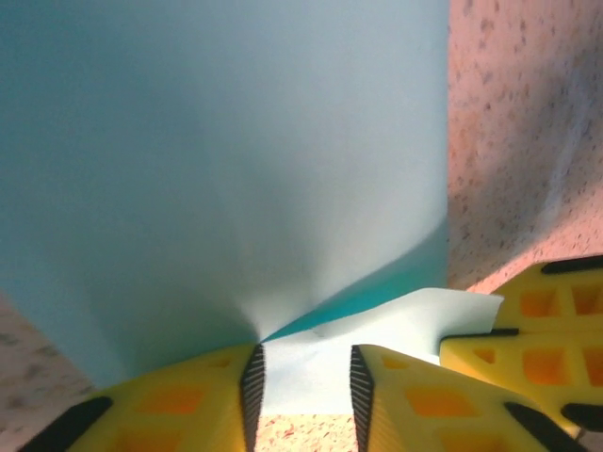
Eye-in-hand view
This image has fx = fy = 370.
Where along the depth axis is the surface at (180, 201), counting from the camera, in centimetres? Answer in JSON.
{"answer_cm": 6.6}
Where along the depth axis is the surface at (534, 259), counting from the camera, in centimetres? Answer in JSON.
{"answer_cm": 16.0}
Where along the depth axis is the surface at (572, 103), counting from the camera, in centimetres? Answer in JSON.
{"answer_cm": 12.0}
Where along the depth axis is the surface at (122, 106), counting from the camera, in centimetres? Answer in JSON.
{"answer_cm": 5.5}
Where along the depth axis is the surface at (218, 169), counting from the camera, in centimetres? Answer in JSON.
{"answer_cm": 6.7}
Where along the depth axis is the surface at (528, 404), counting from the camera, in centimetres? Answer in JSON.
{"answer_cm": 6.0}
